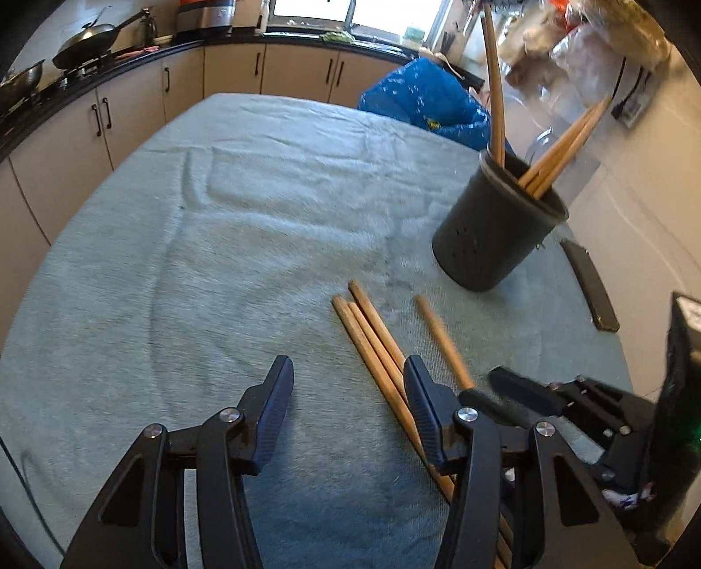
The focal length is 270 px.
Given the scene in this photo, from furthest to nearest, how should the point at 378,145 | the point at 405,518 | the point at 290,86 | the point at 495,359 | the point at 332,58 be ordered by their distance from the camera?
the point at 290,86, the point at 332,58, the point at 378,145, the point at 495,359, the point at 405,518

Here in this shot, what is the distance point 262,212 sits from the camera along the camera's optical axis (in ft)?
0.675

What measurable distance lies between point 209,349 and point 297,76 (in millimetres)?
1409

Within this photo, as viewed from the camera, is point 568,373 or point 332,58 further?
point 332,58

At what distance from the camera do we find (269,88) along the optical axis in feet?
3.566

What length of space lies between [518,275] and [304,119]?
34.2 centimetres

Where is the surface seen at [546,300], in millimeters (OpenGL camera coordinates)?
(212, -16, -239)

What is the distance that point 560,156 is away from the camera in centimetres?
15.6

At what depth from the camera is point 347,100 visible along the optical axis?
114.0cm

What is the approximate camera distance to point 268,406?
83 mm

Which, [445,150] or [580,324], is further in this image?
[445,150]

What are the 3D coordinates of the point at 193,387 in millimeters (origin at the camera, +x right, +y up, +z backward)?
(-85, -55, -121)

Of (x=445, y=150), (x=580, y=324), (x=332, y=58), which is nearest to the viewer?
(x=580, y=324)

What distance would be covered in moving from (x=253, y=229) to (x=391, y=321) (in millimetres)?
121

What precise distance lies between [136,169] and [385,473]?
1.134ft

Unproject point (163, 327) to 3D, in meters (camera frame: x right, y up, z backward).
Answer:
(-0.112, -0.025, -0.133)

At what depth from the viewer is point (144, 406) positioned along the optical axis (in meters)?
0.105

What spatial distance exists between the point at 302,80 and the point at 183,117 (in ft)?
3.566

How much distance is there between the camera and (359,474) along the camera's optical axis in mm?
117

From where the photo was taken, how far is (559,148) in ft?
0.512

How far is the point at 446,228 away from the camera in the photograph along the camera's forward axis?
210 mm

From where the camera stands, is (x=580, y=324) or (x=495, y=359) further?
(x=580, y=324)

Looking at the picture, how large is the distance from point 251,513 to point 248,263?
15.3 centimetres
